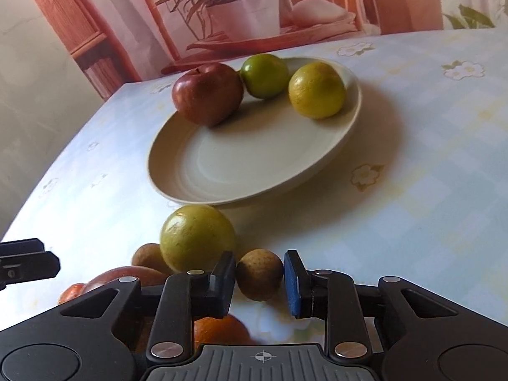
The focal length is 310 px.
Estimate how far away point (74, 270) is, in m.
0.265
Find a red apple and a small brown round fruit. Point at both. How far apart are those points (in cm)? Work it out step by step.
Red apple: pixel (207, 94), depth ~ 28.5 cm
Small brown round fruit: pixel (258, 273), depth ~ 12.2 cm
Offset across the image ~ 13.0 cm
Depth offset = 28.5 - 12.2 = 16.3 cm
Distance = sqrt(offset across the image**2 + depth offset**2) = sqrt(13.0**2 + 16.3**2) = 20.8 cm
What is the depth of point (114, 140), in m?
0.422
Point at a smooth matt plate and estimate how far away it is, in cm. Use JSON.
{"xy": [265, 148], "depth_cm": 26.4}
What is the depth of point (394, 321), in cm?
7.0
